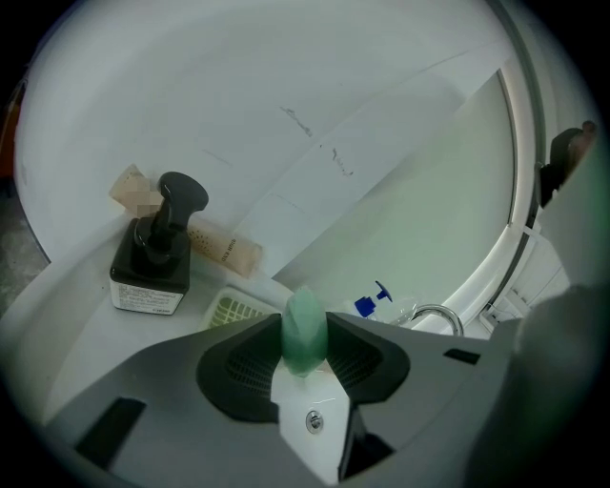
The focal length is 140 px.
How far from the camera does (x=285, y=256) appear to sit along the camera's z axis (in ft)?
0.712

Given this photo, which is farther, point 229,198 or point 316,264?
point 316,264

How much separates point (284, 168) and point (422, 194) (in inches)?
18.93

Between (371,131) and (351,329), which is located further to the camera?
(371,131)

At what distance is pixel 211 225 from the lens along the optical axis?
0.167 m

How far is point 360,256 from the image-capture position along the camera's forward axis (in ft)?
1.541

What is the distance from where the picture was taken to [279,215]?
0.186 metres

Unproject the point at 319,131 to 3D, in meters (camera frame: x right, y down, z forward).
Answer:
(0.019, -0.135, 0.144)

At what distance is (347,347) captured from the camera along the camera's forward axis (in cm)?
6.7

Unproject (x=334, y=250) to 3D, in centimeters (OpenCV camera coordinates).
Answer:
(9.5, 1.6, 44.4)

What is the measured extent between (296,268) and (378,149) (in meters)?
0.385

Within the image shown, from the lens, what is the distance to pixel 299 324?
85 millimetres

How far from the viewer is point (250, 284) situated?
0.645 ft

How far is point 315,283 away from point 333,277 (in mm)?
65

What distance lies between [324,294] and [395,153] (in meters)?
0.490

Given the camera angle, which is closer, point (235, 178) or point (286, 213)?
point (235, 178)

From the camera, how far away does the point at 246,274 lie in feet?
0.625

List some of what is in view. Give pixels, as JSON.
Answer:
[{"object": "black pump bottle", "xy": [153, 260]}]
